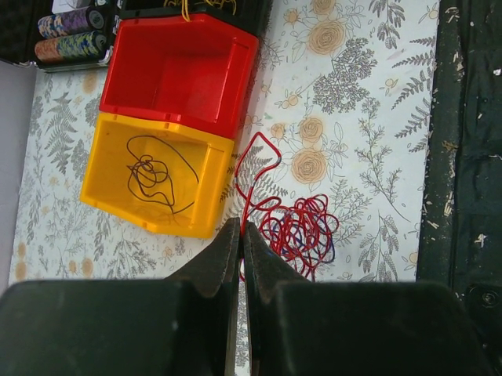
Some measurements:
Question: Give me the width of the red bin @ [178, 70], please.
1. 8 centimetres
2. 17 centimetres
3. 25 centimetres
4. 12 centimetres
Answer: 4

